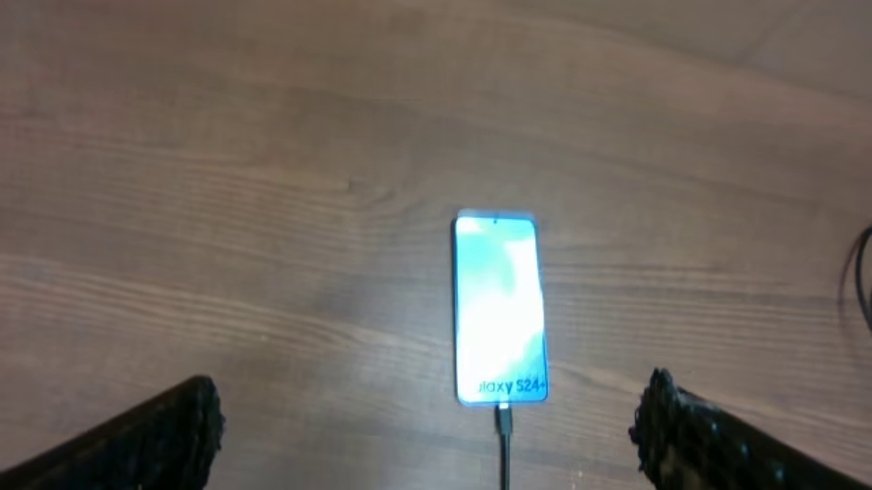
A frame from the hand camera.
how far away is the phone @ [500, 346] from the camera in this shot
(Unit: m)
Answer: roughly 0.36 m
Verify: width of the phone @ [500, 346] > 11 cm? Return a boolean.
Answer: false
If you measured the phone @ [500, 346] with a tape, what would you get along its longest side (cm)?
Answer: roughly 16 cm
